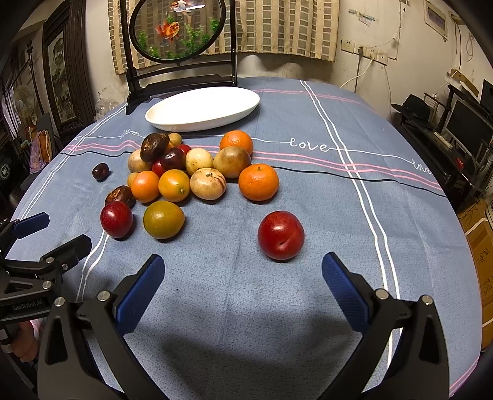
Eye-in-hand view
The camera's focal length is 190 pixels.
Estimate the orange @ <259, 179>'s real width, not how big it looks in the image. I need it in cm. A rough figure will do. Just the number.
4
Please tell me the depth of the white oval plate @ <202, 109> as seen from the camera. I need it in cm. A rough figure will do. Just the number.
41
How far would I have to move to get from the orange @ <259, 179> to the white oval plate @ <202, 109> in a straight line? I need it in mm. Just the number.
312
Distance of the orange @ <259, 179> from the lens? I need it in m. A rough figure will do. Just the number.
0.19
